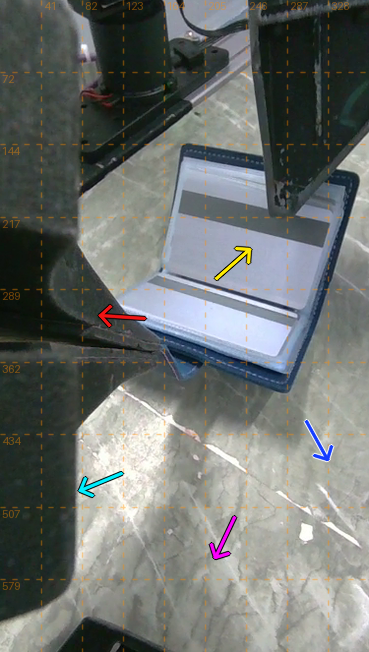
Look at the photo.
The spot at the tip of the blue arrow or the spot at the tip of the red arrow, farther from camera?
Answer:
spot at the tip of the blue arrow
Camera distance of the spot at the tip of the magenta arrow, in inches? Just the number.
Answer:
6.9
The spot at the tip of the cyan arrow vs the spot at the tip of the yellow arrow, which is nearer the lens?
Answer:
spot at the tip of the cyan arrow
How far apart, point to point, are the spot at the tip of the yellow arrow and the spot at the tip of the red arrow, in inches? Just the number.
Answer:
6.2
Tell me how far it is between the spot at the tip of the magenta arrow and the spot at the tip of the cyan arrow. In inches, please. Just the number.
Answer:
2.8
